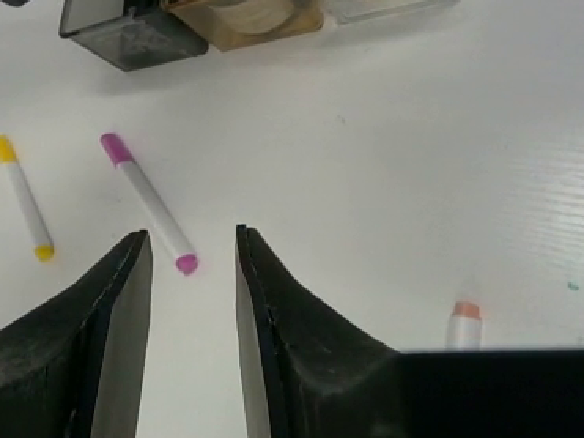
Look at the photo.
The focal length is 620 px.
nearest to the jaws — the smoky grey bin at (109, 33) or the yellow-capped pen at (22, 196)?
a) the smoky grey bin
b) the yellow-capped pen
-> a
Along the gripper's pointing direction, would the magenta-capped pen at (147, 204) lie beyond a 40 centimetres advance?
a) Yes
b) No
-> b
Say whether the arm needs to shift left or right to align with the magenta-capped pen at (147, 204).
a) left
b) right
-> a
